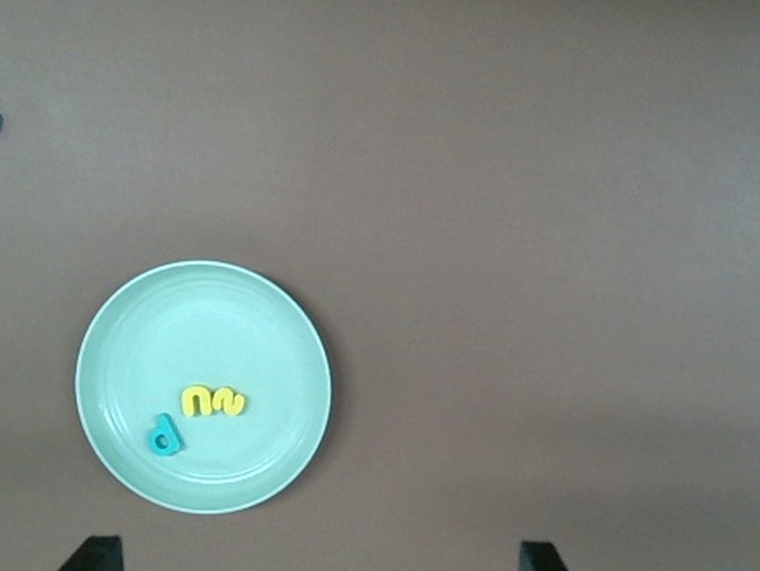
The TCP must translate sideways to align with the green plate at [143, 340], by 167mm left.
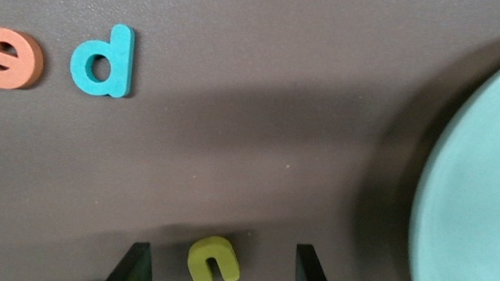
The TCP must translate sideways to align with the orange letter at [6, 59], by 92mm left.
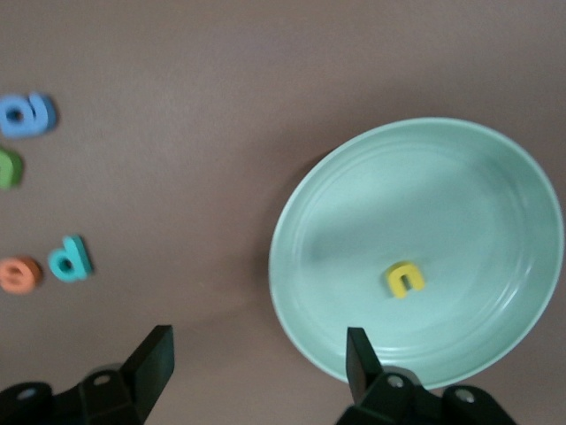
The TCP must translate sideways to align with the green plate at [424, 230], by 112mm right.
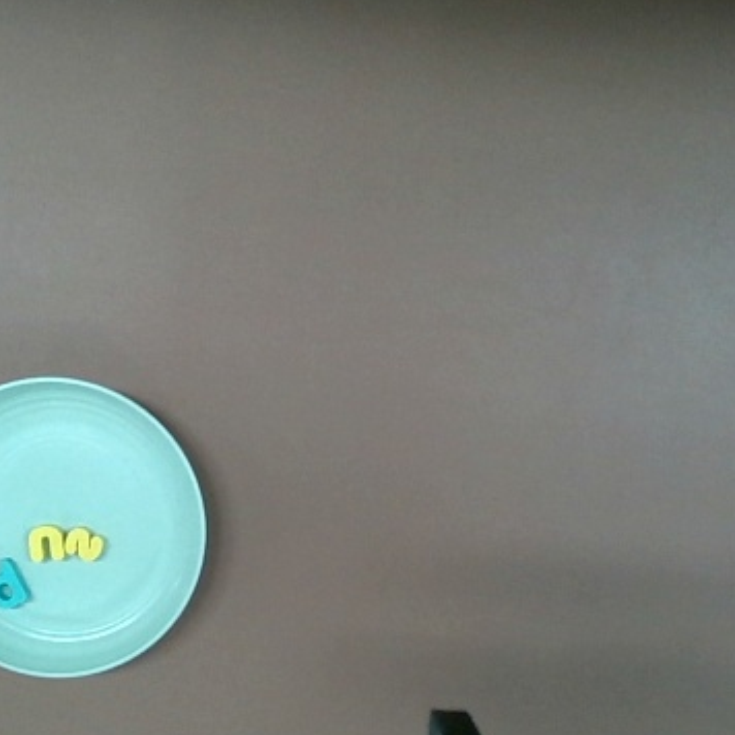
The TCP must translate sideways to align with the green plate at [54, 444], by 118mm left.
